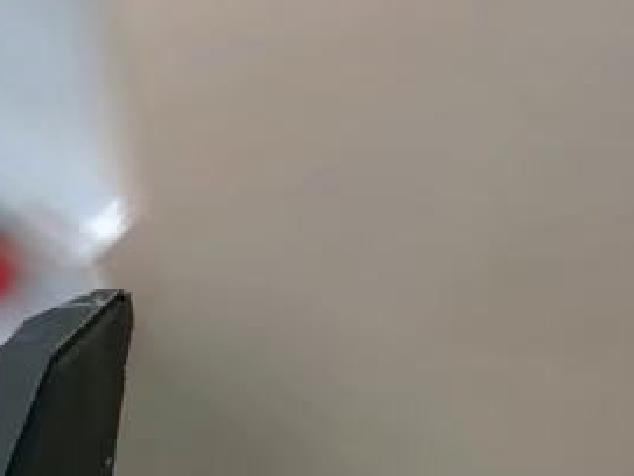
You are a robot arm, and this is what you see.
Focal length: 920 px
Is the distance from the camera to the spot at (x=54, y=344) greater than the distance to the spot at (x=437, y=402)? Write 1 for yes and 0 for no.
0
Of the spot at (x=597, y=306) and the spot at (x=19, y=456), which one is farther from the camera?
spot at (x=597, y=306)
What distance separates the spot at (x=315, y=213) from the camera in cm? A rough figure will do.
23
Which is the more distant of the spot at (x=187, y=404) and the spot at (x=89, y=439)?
spot at (x=187, y=404)
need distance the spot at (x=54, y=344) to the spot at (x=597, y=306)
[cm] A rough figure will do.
15
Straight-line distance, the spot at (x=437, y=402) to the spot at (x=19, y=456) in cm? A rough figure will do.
13
